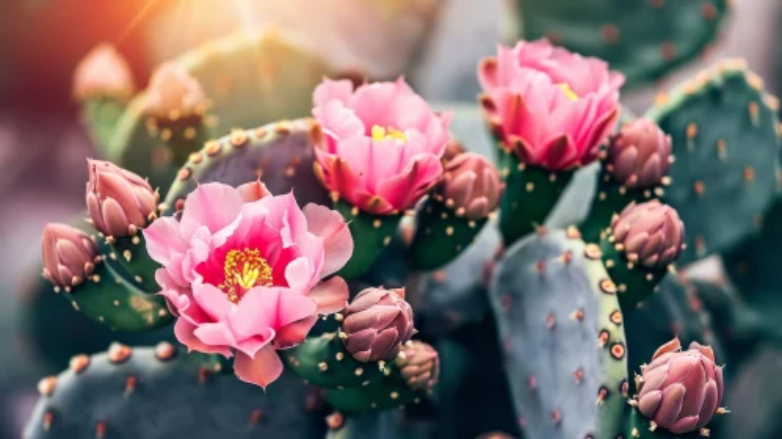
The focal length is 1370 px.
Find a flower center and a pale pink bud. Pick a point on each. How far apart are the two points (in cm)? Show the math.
Flower center: at (245, 273), depth ≈ 46.7 cm
Pale pink bud: at (376, 325), depth ≈ 46.6 cm
Difference across the image ≈ 4.8 cm
Depth difference = 46.7 − 46.6 = 0.1 cm
Distance = √(difference across the image² + depth difference²) = √(4.8² + 0.1²) = 4.8 cm
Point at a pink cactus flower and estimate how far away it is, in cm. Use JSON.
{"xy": [249, 273], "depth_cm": 46.7}
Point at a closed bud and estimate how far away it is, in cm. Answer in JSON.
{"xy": [680, 388], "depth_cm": 47.4}
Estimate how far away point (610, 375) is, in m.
0.511
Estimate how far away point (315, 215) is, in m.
0.484
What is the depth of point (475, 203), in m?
0.536
